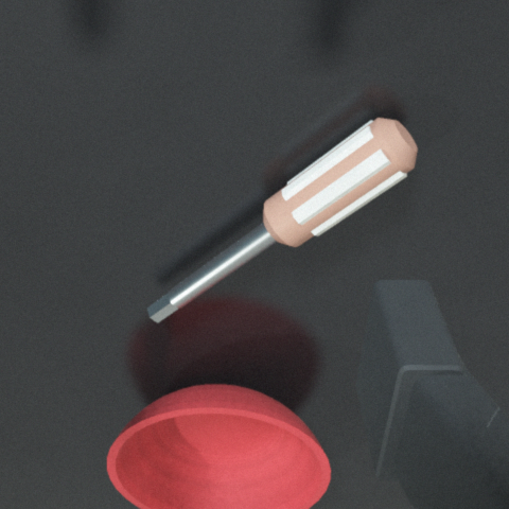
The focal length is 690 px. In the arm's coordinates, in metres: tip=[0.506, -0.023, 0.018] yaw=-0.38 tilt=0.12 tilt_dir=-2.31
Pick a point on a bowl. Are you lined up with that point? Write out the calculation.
Bowl: pixel (218, 453)
Spot straight below the gripper: (190, 128)
Error right in the picture ~ 0.009 m
Error up in the picture ~ -0.143 m
Picture right, in the arm's axes = (cos(yaw), sin(yaw)) = (cos(-0.38), sin(-0.38)) = (0.929, -0.371)
Picture up, in the arm's axes = (-sin(yaw), cos(yaw)) = (0.371, 0.929)
Move = error right * picture right + error up * picture up = 0.009 * (0.929, -0.371) + (-0.143) * (0.371, 0.929) = (-0.045, -0.136) m
New position = tip + move = (0.506, -0.023) + (-0.045, -0.136) = (0.461, -0.159) m
Distance to move = sqrt((-0.045)**2 + (-0.136)**2) = 0.143 m
Lined up (within 0.02 m)? 0.143 >= 0.02, so no
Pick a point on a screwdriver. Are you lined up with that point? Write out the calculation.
Screwdriver: pixel (310, 204)
Spot straight below the gripper: (190, 128)
Error right in the picture ~ 0.030 m
Error up in the picture ~ -0.012 m
Picture right, in the arm's axes = (cos(yaw), sin(yaw)) = (cos(-0.38), sin(-0.38)) = (0.929, -0.371)
Picture up, in the arm's axes = (-sin(yaw), cos(yaw)) = (0.371, 0.929)
Move = error right * picture right + error up * picture up = 0.030 * (0.929, -0.371) + (-0.012) * (0.371, 0.929) = (0.023, -0.022) m
New position = tip + move = (0.506, -0.023) + (0.023, -0.022) = (0.529, -0.045) m
Distance to move = sqrt(0.023**2 + (-0.022)**2) = 0.032 m
Lined up (within 0.02 m)? 0.032 >= 0.02, so no
